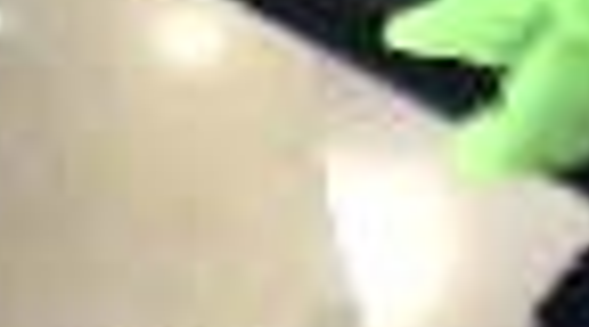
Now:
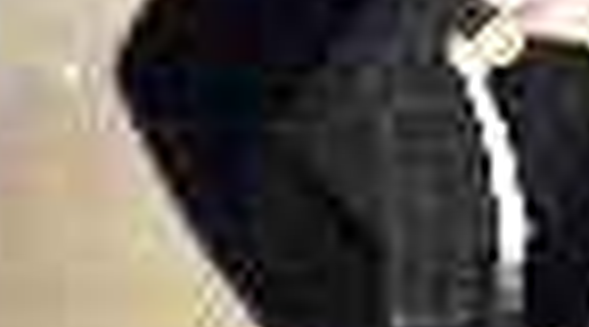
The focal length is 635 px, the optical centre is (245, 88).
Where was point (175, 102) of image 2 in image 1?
out of view
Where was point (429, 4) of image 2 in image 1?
out of view
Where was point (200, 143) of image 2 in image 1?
out of view
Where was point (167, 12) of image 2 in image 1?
out of view
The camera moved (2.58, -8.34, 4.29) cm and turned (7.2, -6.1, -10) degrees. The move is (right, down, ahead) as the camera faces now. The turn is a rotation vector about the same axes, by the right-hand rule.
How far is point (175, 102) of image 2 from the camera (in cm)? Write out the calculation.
Match in image 1: out of view, so can't triangulate
Estimated depth ≈ 34.9 cm
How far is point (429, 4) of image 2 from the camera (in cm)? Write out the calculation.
Match in image 1: out of view, so can't triangulate
Estimated depth ≈ 34.1 cm
